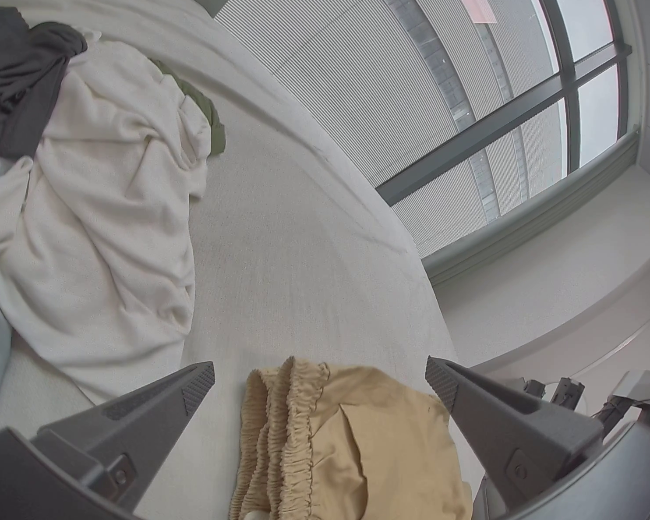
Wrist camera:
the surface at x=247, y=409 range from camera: 14.4 centimetres
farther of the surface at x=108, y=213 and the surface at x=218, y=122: The surface at x=218, y=122
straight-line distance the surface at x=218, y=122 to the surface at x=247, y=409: 30.2 centimetres
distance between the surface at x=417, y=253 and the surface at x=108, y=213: 138.7 centimetres
